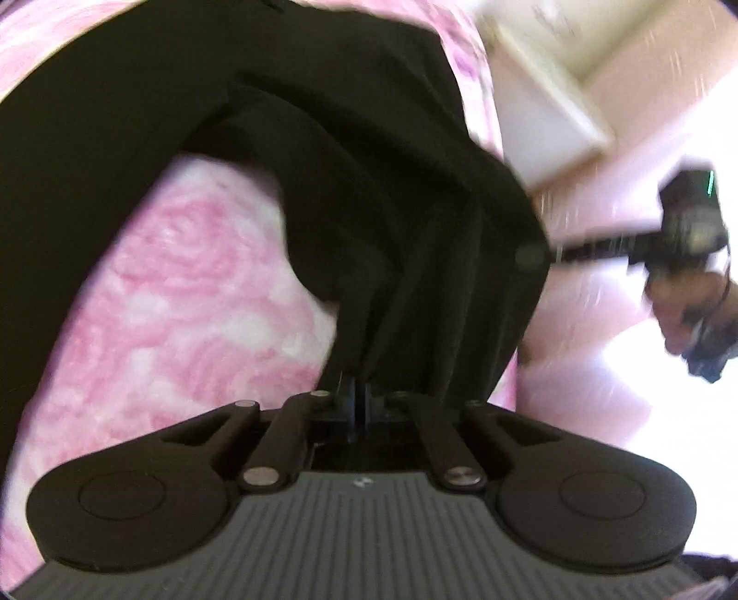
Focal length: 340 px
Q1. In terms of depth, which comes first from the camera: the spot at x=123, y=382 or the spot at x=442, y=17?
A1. The spot at x=123, y=382.

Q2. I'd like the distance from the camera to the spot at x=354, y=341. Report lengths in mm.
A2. ~200 mm.

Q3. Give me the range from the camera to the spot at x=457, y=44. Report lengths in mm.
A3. ~487 mm.

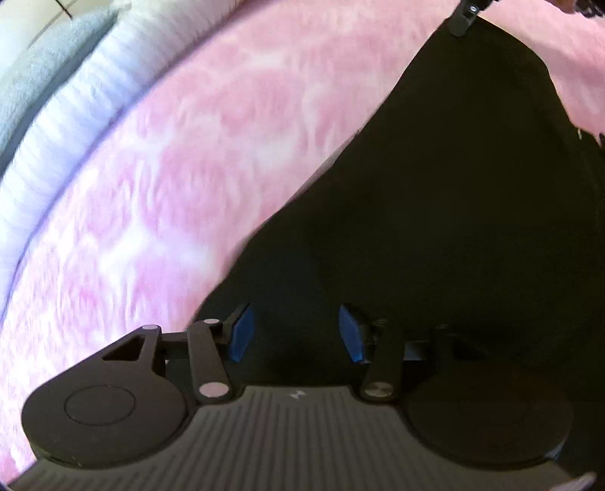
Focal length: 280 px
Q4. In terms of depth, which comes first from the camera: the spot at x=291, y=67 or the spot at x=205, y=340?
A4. The spot at x=205, y=340.

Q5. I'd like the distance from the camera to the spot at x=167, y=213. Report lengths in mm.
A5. ~260 mm.

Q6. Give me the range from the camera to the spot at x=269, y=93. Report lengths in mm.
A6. ~268 mm.

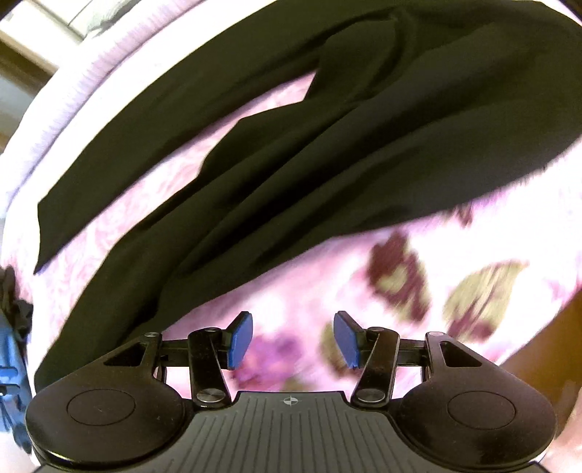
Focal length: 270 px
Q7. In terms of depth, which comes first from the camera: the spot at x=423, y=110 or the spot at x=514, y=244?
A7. The spot at x=514, y=244.

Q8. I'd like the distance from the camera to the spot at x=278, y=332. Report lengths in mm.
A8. ~204 mm.

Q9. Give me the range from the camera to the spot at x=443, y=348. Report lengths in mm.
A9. ~76 mm.

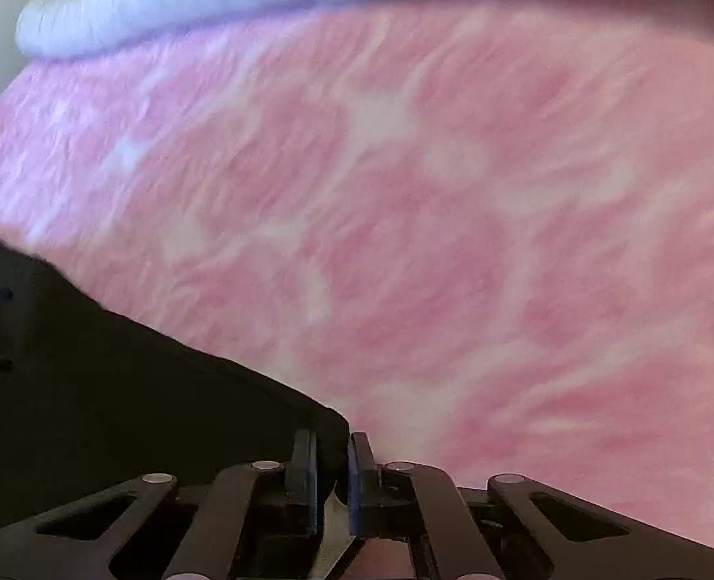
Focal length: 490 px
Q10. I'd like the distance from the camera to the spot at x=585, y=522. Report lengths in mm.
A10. ~72 mm.

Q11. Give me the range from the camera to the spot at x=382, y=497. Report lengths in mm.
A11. ~95 mm.

